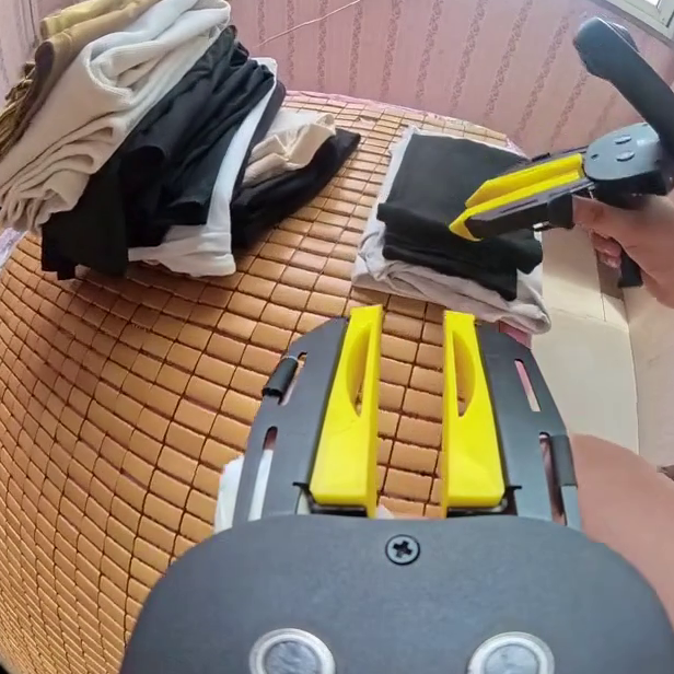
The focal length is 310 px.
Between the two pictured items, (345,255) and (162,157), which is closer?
(162,157)

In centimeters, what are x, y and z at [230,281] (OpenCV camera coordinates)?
(-13.6, -6.6, 38.0)

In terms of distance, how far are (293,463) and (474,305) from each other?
0.306 metres

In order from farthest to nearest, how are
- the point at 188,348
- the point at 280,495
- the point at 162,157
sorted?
the point at 188,348 → the point at 162,157 → the point at 280,495

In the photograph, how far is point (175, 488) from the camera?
0.937ft

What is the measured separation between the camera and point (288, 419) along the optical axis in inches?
3.23

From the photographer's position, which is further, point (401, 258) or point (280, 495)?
point (401, 258)

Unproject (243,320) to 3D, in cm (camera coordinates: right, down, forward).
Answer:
(-11.0, -1.8, 35.8)

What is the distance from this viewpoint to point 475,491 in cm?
5.9

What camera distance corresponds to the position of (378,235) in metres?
0.352

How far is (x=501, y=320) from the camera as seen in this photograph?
32.0 centimetres

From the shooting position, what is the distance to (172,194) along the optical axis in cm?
30.4

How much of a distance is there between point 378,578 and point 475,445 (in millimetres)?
39

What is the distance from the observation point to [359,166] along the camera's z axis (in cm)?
46.1

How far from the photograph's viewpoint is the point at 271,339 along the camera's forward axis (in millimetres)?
347

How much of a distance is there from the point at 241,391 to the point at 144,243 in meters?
0.207

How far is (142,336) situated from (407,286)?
0.333 meters

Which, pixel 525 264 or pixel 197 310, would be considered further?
pixel 197 310

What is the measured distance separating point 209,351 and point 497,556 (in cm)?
34.8

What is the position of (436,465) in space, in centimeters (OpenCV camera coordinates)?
(9.0, 12.7, 27.5)

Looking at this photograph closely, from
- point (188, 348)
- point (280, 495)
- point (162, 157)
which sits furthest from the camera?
point (188, 348)

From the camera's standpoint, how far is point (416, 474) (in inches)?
10.70

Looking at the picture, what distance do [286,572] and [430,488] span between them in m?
0.260
